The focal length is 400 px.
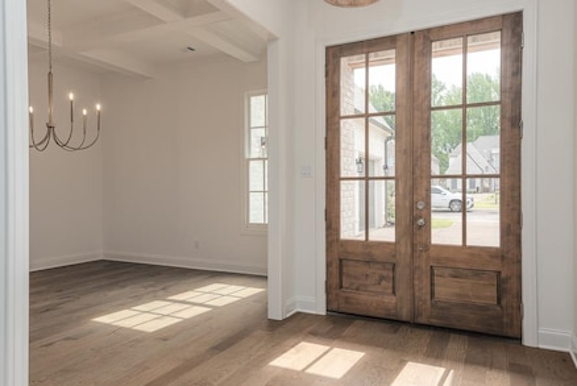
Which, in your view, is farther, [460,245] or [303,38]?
[303,38]

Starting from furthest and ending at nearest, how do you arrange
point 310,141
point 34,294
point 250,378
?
point 34,294 → point 310,141 → point 250,378

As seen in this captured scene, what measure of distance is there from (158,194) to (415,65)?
14.8ft

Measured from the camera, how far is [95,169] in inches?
267

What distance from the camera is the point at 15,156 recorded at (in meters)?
1.53

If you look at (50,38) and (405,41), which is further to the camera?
(50,38)

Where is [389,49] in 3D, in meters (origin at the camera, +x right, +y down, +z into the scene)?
(0.88, -1.25, 3.50)

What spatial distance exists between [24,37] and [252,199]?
4292mm

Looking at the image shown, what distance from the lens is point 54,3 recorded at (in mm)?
4263

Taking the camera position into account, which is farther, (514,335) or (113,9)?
(113,9)

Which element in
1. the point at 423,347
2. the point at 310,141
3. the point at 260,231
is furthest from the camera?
the point at 260,231

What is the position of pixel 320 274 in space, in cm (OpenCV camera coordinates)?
(30, 77, 379)

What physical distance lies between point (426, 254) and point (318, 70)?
6.31 feet

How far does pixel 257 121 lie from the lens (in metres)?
5.79

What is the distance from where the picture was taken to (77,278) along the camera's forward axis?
5.33 m

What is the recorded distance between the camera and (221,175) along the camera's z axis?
5.94 metres

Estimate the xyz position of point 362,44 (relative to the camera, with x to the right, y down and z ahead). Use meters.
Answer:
(0.66, -1.33, 3.60)

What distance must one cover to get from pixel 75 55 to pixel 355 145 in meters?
3.99

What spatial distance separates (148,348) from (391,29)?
3243mm

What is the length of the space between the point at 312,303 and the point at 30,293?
313cm

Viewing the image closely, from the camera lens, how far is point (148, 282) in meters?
5.14

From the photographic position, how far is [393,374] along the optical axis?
8.29 ft

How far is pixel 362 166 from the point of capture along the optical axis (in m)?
3.61
